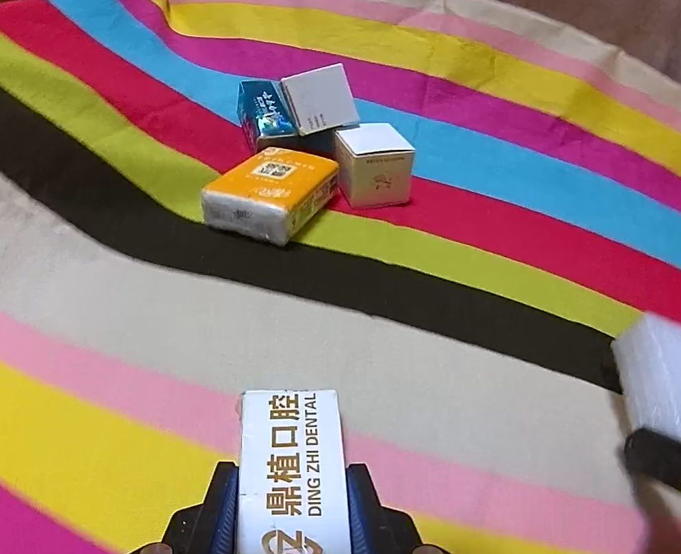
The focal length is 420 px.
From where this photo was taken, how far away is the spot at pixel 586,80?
I'd say 29.6 centimeters.

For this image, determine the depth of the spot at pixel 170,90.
I'd estimate 28.4 centimeters.

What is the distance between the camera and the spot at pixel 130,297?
The depth is 17.8 centimeters.

